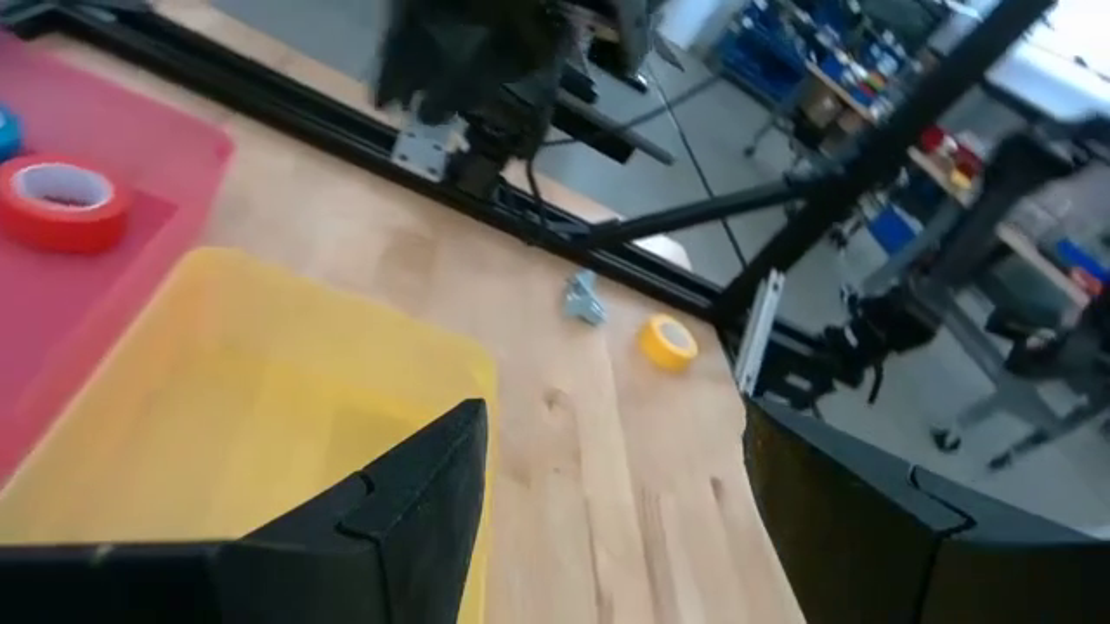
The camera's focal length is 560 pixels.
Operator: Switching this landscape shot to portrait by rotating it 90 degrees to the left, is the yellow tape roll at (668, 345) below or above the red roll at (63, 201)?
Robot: Above
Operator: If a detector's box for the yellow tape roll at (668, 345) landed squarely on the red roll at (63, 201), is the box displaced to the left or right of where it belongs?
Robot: Left
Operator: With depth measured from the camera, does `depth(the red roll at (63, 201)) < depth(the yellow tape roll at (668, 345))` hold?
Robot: Yes
